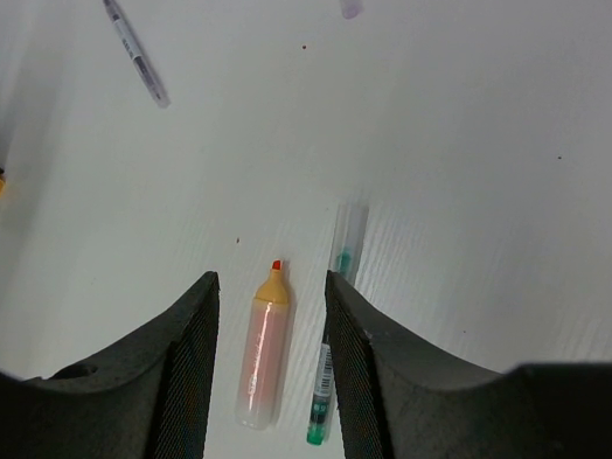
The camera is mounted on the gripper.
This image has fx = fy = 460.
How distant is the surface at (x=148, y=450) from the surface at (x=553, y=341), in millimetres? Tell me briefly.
The Euclidean distance from the surface at (x=553, y=341) to the surface at (x=148, y=450) measures 215 mm.
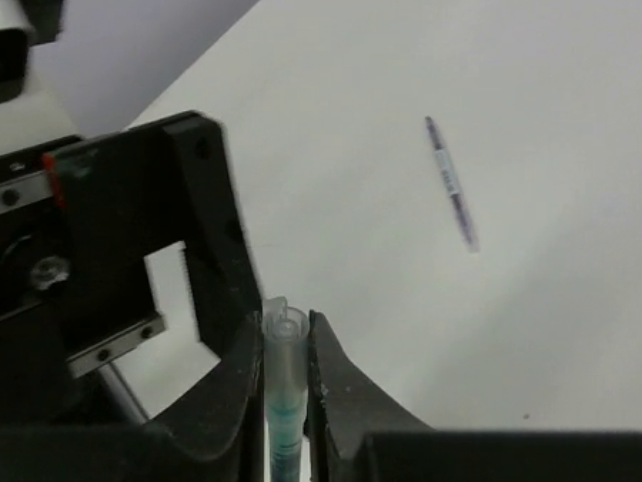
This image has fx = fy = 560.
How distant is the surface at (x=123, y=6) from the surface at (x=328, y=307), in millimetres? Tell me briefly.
The Euclidean distance from the surface at (x=328, y=307) to the surface at (x=123, y=6) measures 459 mm.
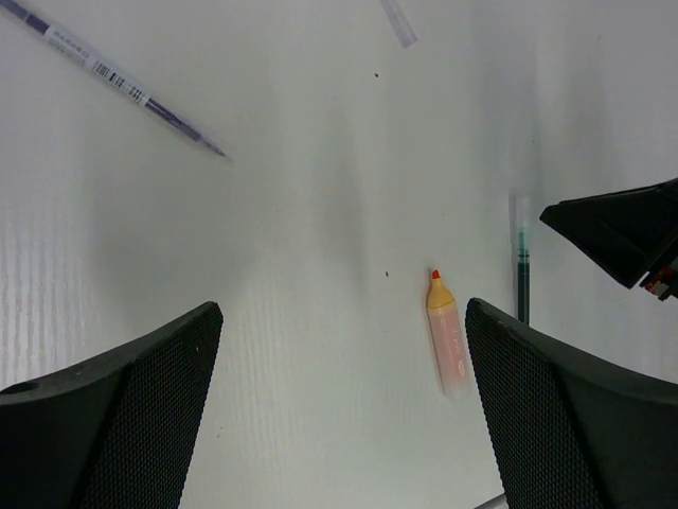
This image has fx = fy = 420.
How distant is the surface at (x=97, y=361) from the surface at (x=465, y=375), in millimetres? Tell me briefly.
The Euclidean distance from the surface at (x=465, y=375) to the surface at (x=97, y=361) measures 282 mm.
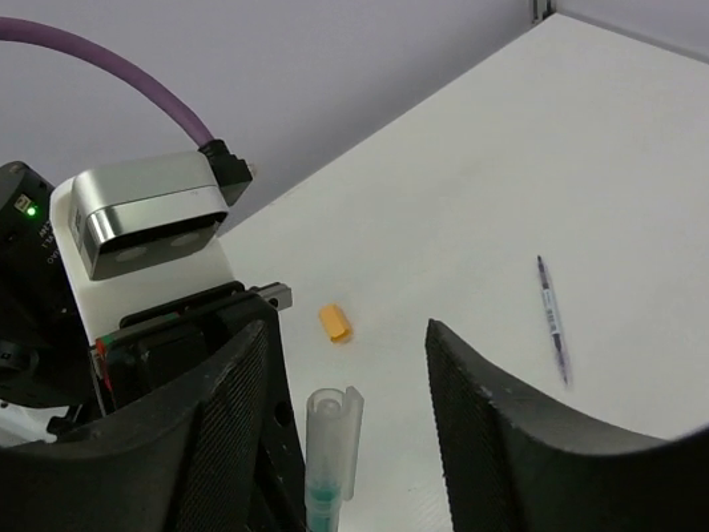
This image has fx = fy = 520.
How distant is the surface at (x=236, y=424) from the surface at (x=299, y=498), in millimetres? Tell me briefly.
The Euclidean distance from the surface at (x=299, y=498) to the surface at (x=236, y=424) measures 95 mm.
